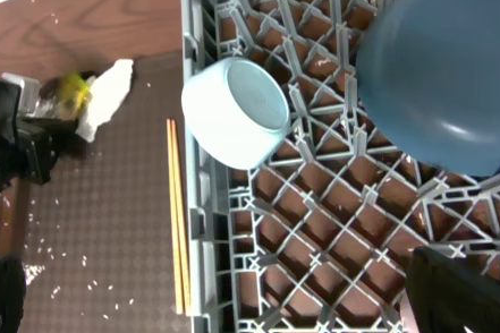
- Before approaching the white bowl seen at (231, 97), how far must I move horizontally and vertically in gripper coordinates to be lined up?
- Right 0.4 in; down 1.1 in
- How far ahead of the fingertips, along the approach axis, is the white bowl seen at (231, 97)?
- Approx. 9.9 in
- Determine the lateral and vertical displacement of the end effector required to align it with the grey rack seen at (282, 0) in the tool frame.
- Right 2.5 in; up 1.9 in
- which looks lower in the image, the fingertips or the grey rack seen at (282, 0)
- The fingertips
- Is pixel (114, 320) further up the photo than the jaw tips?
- No
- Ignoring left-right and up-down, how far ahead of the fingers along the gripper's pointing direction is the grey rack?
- Approx. 13.7 in
